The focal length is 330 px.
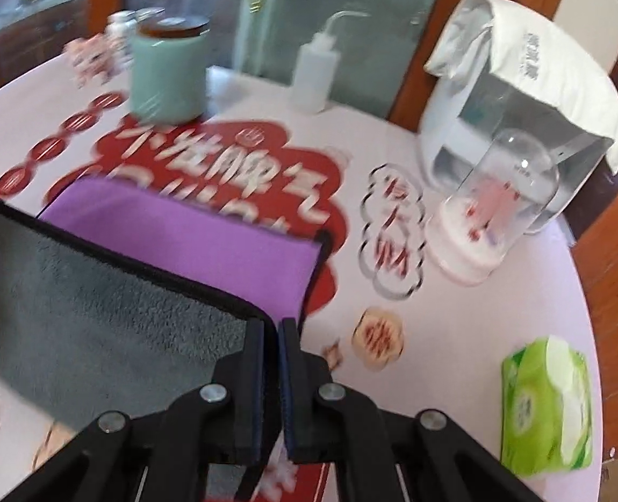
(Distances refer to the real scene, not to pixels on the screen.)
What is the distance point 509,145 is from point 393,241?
169 millimetres

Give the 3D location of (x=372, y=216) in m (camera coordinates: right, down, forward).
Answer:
(0.075, -0.039, 0.381)

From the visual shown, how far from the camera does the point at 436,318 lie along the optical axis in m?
0.316

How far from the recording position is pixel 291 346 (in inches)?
4.02

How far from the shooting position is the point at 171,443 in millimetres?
56

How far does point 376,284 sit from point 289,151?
20.9cm

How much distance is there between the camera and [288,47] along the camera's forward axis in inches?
20.91

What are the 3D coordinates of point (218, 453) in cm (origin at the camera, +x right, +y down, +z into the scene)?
(-1.9, 4.6, 6.2)

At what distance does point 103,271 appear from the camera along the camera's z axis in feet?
0.476

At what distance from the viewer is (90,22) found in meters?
0.473

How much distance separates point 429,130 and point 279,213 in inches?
10.95

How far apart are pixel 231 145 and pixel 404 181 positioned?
0.243 metres

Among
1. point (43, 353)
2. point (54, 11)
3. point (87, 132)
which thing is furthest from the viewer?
point (54, 11)

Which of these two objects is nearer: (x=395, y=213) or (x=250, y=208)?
(x=250, y=208)

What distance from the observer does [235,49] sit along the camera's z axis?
1.769ft

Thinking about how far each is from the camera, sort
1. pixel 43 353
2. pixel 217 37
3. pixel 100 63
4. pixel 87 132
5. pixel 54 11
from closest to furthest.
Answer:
pixel 43 353, pixel 87 132, pixel 100 63, pixel 217 37, pixel 54 11

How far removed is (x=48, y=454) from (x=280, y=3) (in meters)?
0.686

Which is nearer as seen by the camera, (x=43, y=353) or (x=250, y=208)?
(x=43, y=353)

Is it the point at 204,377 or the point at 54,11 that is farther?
the point at 54,11

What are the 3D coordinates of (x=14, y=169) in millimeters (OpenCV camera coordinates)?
(-362, -101, 276)

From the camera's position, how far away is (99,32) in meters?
0.495

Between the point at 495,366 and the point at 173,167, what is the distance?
1.382 feet

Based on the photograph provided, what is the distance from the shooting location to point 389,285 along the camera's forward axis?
0.326 m
